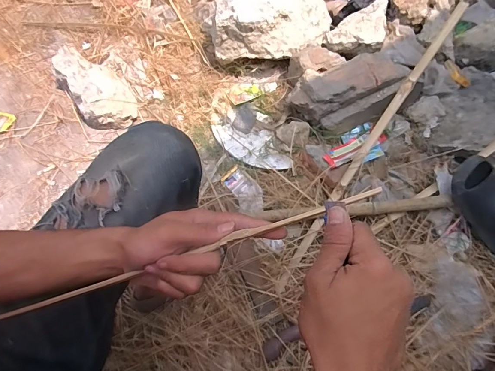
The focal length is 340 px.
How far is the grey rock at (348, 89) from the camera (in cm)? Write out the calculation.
Edge pixels: (294, 111), (411, 70)
Actual span ≈ 35.6 cm
Span in the image = sqrt((411 - 294)^2 + (111 - 70)^2) = 124 px
Distance from the camera = focal length * actual span / span in the image = 340 * 35.6 / 124 = 97.6 cm
